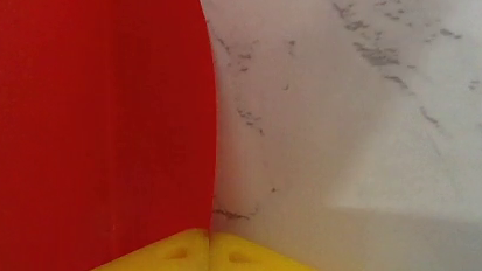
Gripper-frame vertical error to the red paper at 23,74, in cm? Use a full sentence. To line the gripper up with the red paper at 23,74 in its own frame, it must move 3.5 cm up.
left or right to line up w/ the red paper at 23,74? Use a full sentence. With respect to the fingers, the red paper at 23,74 is located on the left.
